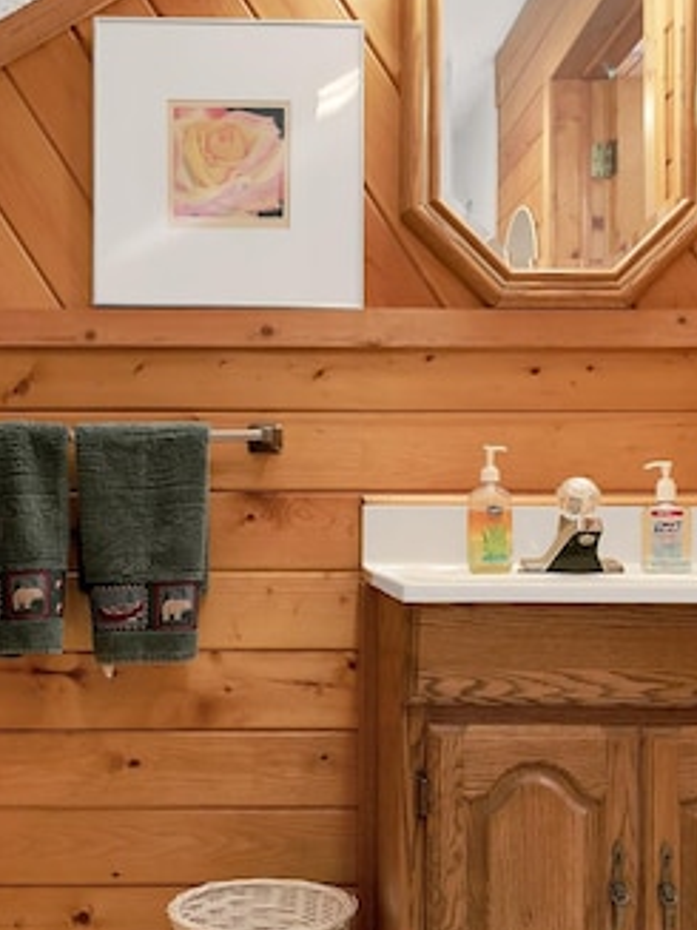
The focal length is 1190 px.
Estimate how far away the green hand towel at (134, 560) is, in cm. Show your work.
Edge pixels: (142, 423), (142, 663)
Real span ≈ 39.6 cm
Span in the image = 663 - 423 = 240 px
Distance from the camera = focal length * real span / span in the image = 1190 * 39.6 / 240 = 196.3 cm
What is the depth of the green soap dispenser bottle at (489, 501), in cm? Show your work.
Edge pixels: (489, 444), (488, 574)
Real span ≈ 20.9 cm
Span in the image = sqrt((489 - 488)^2 + (574 - 444)^2) = 130 px
Distance from the camera = focal length * real span / span in the image = 1190 * 20.9 / 130 = 191.3 cm
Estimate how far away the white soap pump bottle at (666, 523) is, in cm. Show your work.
Edge pixels: (666, 459), (666, 573)
Real span ≈ 18.6 cm
Span in the image = 573 - 459 = 114 px
Distance from the camera = focal length * real span / span in the image = 1190 * 18.6 / 114 = 194.2 cm
